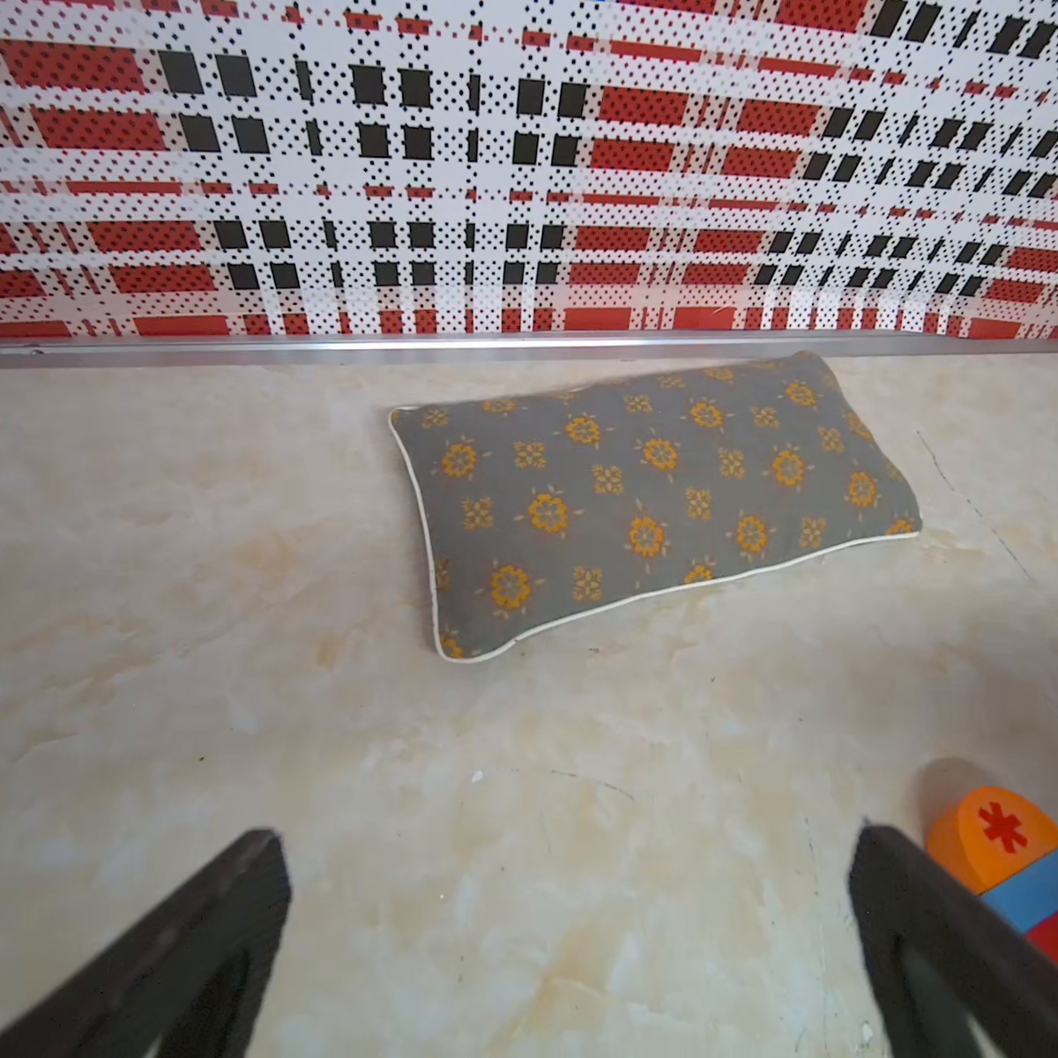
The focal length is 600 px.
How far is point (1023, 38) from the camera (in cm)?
45.8
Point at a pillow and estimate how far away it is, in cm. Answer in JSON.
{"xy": [607, 494], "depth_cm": 37.0}
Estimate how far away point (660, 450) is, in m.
0.394
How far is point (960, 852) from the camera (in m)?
0.317
